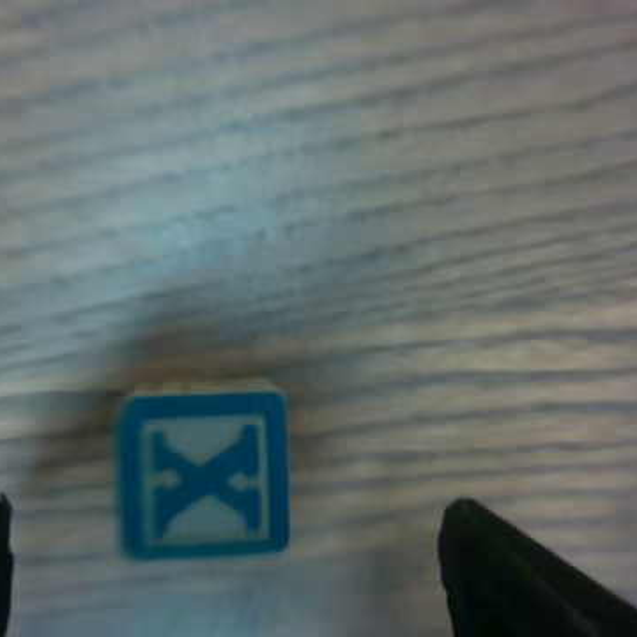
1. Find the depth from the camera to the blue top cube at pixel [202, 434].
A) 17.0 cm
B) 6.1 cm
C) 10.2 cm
C
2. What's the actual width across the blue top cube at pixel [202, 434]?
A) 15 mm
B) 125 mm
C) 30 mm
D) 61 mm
C
